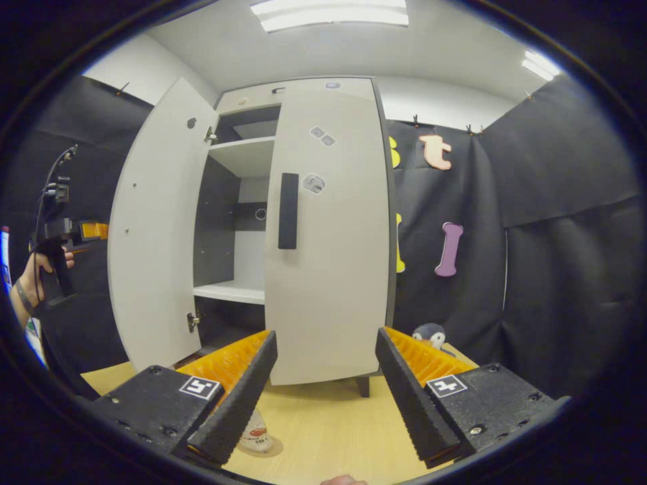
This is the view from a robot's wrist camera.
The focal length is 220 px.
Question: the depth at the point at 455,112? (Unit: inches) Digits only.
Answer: 40.6

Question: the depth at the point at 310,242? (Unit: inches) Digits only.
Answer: 15.9

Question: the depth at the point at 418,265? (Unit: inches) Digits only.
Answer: 38.2

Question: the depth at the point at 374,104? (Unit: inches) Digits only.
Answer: 18.8

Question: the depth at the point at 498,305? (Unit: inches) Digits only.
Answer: 33.6

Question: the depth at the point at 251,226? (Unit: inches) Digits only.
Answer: 31.4

